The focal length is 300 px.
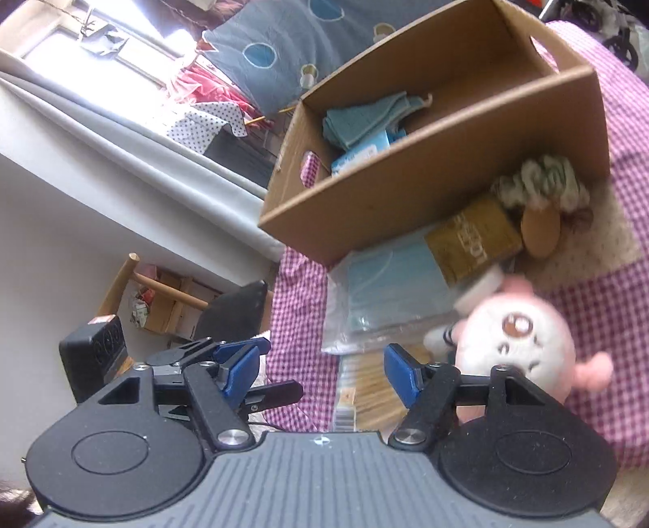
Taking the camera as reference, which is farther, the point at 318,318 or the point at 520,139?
the point at 318,318

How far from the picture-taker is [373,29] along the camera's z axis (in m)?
1.248

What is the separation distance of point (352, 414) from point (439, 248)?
172 millimetres

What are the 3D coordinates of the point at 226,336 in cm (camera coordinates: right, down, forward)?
(-21.9, 13.5, 66.1)

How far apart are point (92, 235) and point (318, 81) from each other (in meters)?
1.584

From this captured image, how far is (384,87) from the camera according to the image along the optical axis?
409 mm

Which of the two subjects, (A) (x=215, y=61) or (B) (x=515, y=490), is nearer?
(B) (x=515, y=490)

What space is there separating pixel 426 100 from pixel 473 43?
128 mm

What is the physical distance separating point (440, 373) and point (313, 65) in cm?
198.3

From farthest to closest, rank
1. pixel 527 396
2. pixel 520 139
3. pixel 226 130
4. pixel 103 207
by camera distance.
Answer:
pixel 226 130
pixel 103 207
pixel 520 139
pixel 527 396

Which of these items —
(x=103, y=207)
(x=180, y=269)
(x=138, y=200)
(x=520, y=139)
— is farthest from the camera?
(x=180, y=269)

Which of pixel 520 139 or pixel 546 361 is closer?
pixel 546 361

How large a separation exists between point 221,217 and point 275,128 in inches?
48.10

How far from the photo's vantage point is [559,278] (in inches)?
7.51

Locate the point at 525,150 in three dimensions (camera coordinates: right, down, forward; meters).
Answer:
(0.159, -0.099, 0.182)

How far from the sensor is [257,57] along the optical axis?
5.003 ft

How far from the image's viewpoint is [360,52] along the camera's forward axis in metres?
1.402

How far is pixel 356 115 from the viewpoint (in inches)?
17.36

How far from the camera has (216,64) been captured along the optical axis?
158.3 cm

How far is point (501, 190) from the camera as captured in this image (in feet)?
0.667

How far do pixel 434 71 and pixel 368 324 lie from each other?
0.387m

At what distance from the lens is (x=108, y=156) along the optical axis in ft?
2.994

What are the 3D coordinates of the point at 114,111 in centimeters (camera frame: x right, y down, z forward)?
(-89.1, -70.8, 92.7)
